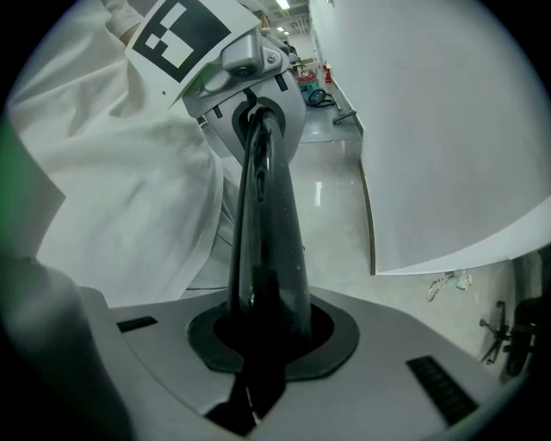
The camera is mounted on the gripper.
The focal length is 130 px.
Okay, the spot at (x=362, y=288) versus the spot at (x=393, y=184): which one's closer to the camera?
spot at (x=393, y=184)

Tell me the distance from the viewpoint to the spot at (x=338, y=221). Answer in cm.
99.0

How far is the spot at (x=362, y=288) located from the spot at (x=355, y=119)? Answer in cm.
150.4

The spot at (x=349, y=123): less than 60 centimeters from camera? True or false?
False

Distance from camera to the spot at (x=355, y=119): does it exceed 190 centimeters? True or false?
False

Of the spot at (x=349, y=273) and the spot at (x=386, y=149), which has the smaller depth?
spot at (x=386, y=149)

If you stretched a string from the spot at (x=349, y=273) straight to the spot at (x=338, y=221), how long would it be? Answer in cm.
40.4

